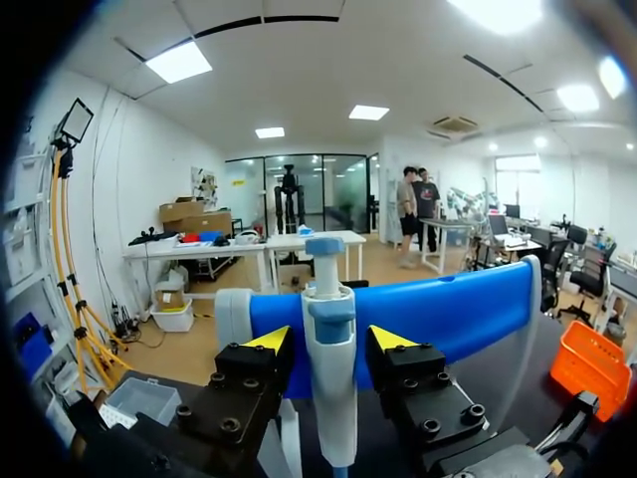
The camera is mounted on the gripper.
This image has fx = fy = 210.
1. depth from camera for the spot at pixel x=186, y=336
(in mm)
Estimated at 1453 millimetres.
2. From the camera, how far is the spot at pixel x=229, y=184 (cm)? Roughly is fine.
520 centimetres.
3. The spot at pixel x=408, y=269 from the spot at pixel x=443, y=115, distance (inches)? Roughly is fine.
Looks like 108 inches.
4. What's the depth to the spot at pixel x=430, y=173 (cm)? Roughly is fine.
I'd say 442 centimetres.
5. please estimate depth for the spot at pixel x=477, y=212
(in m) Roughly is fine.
About 2.11 metres.
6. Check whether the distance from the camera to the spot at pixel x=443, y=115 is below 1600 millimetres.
no
